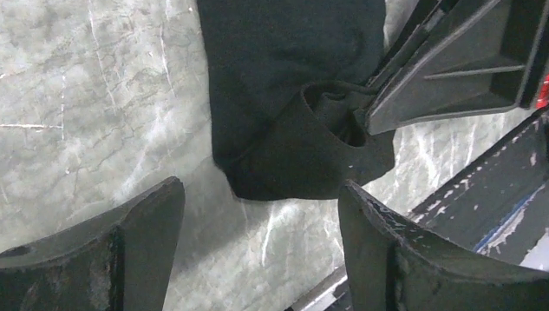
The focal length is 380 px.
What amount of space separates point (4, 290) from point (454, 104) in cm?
19.8

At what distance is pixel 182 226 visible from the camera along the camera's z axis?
159mm

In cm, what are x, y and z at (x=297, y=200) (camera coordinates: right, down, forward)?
(1.1, 2.3, 19.2)

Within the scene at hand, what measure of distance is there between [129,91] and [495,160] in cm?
28.7

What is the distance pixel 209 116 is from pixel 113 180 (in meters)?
0.046

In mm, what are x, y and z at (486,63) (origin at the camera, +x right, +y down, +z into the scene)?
(104, -45, 181)

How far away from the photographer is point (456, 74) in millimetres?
179

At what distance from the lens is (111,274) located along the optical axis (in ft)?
0.281

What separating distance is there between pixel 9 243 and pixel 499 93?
225 mm

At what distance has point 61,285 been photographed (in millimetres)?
66

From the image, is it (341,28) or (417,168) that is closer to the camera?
(341,28)

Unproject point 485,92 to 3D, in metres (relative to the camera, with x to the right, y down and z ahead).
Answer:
(0.111, -0.033, 0.195)

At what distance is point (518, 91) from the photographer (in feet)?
0.603

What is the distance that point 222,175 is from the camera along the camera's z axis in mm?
167

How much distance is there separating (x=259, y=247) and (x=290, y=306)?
42 millimetres

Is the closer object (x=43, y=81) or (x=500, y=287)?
(x=500, y=287)

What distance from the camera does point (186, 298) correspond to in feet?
0.539

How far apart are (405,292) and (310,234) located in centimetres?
12.7

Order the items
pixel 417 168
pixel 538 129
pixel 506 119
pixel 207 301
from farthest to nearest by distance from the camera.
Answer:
pixel 538 129
pixel 506 119
pixel 417 168
pixel 207 301

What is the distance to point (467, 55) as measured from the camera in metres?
0.178

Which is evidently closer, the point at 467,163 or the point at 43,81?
the point at 43,81

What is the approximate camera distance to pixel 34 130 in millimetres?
125

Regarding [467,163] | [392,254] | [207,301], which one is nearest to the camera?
[392,254]
